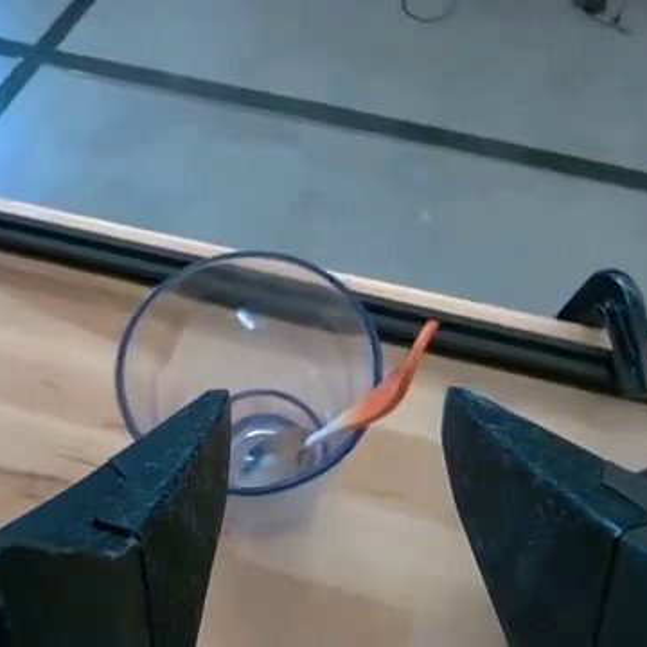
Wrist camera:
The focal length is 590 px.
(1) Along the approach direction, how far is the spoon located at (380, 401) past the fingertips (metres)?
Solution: ~0.067 m.
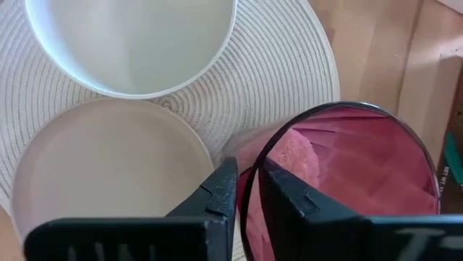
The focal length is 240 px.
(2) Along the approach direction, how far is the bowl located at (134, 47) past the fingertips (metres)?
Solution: ~0.141 m.
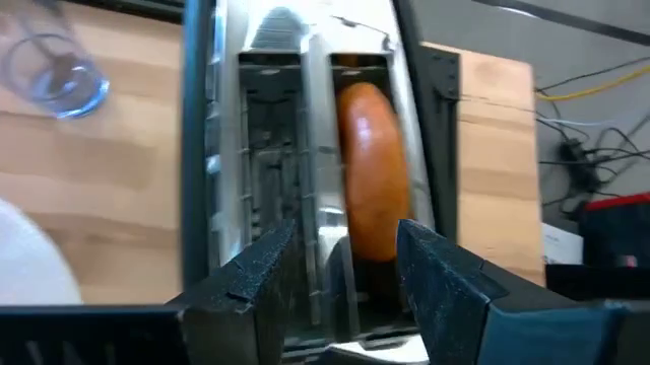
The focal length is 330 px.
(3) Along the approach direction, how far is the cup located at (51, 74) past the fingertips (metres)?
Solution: ~0.217 m.
